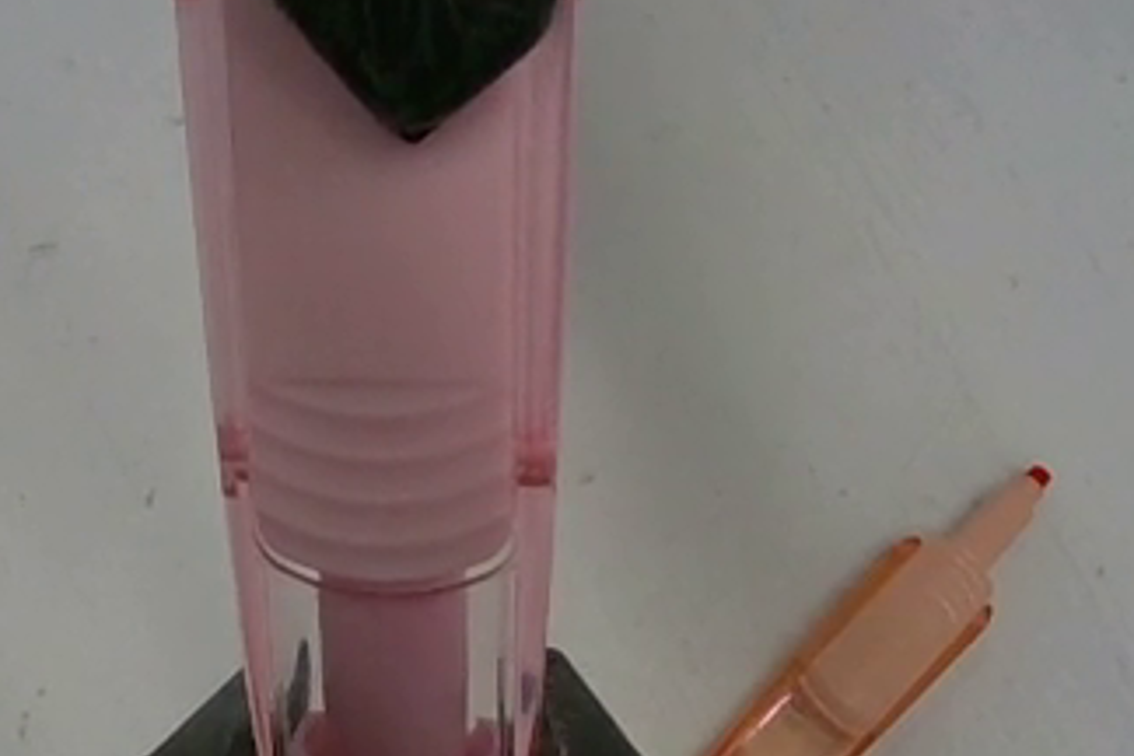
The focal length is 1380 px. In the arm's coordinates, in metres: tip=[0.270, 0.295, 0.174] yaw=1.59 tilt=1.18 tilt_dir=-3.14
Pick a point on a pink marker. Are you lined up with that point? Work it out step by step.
Pink marker: pixel (383, 274)
Spot straight below the gripper: (415, 677)
Gap right in the picture ≈ -0.003 m
Gap up in the picture ≈ 0.014 m
Picture right, in the arm's axes = (cos(yaw), sin(yaw)) = (cos(1.59), sin(1.59)) = (-0.019, 1.000)
Picture up, in the arm's axes = (-sin(yaw), cos(yaw)) = (-1.000, -0.019)
Move = gap right × picture right + gap up × picture up = -0.003 × (-0.019, 1.000) + 0.014 × (-1.000, -0.019) = (-0.014, -0.003) m
Goal = tip + move = (0.270, 0.295) + (-0.014, -0.003) = (0.256, 0.292) m
Length of the move = √((-0.014)² + (-0.003)²) = 0.014 m
Lined up (within 0.02 m)? 0.014 < 0.02, so yes
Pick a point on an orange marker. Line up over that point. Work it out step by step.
Orange marker: pixel (918, 607)
Spot straight below the gripper: (415, 677)
Gap right in the picture ≈ 0.109 m
Gap up in the picture ≈ 0.042 m
Picture right, in the arm's axes = (cos(yaw), sin(yaw)) = (cos(1.59), sin(1.59)) = (-0.019, 1.000)
Picture up, in the arm's axes = (-sin(yaw), cos(yaw)) = (-1.000, -0.019)
Move = gap right × picture right + gap up × picture up = 0.109 × (-0.019, 1.000) + 0.042 × (-1.000, -0.019) = (-0.044, 0.108) m
Goal = tip + move = (0.270, 0.295) + (-0.044, 0.108) = (0.226, 0.403) m
Length of the move = √((-0.044)² + 0.108²) = 0.117 m
Lined up before moving (within 0.02 m)? 0.117 ≥ 0.02, so no
